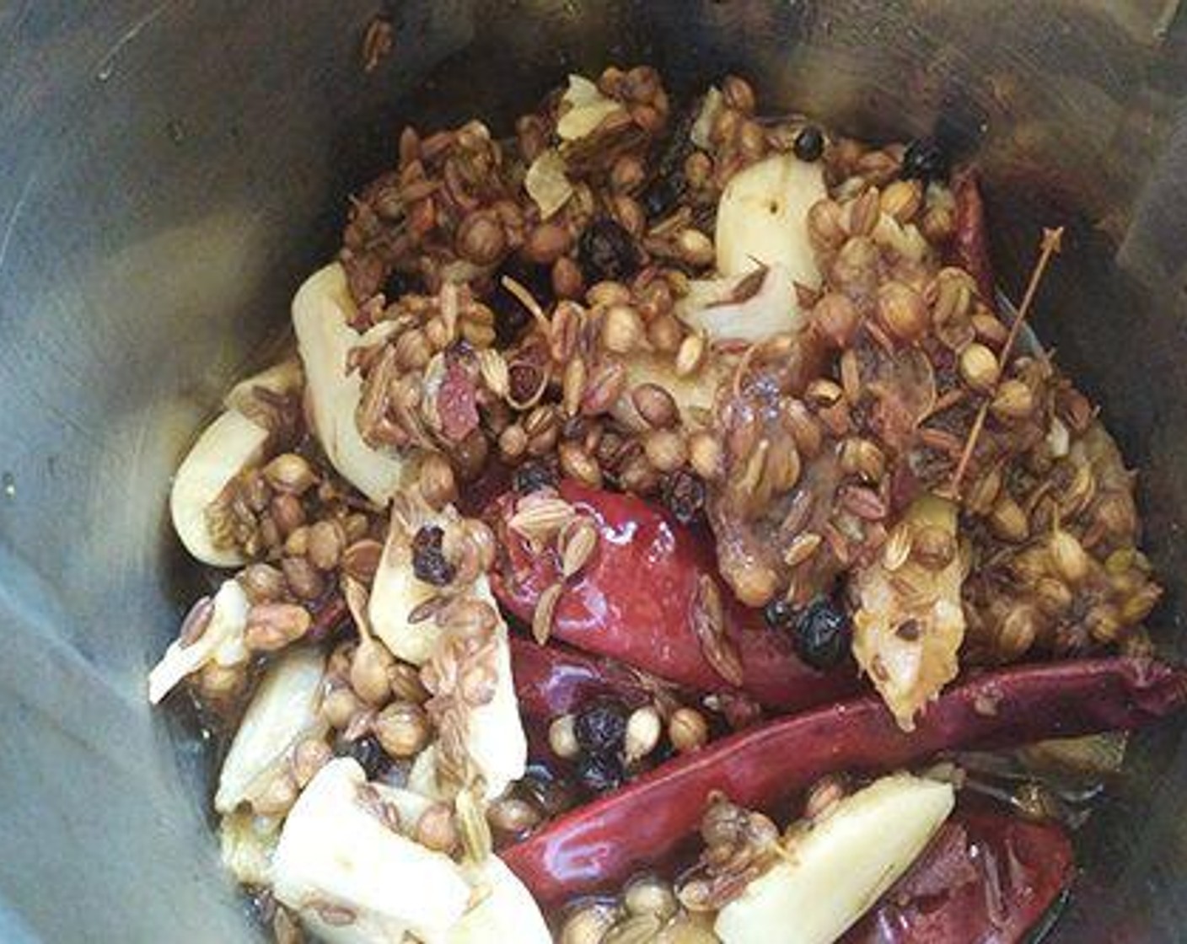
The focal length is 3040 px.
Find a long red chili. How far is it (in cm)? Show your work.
Location: (654, 602)
Edge pixels: (491, 517), (846, 694)
Apparent span = √((846 - 491)² + (694 - 517)²) = 397 px
Real span ≈ 3.5 cm
Distance from the camera = focal length × real span / apparent span = 3040 × 3.5 / 397 = 26.8 cm
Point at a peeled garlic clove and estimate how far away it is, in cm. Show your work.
Location: (338, 383)
Edge pixels: (313, 275), (372, 500)
Apparent span = √((372 - 313)² + (500 - 275)²) = 233 px
Real span ≈ 2.1 cm
Distance from the camera = focal length × real span / apparent span = 3040 × 2.1 / 233 = 27.4 cm
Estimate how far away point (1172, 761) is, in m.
0.274
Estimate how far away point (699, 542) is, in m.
0.268
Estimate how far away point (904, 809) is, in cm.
26.0
